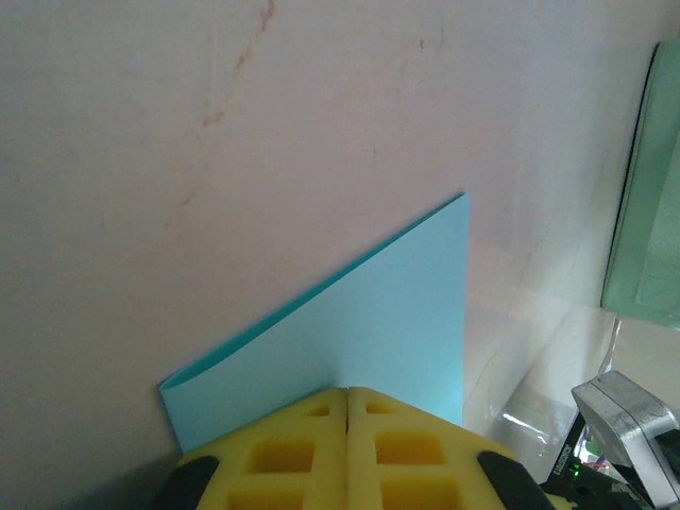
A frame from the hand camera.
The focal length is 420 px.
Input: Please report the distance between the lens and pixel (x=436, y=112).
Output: 10.3 centimetres
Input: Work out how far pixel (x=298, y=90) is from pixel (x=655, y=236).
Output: 39.5 centimetres
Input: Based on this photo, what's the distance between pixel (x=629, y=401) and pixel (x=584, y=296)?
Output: 17.3 centimetres
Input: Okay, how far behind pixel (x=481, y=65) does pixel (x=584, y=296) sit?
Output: 21.5 centimetres
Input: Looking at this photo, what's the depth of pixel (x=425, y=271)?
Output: 11.6 centimetres
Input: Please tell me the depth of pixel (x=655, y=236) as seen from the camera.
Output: 35.2 centimetres
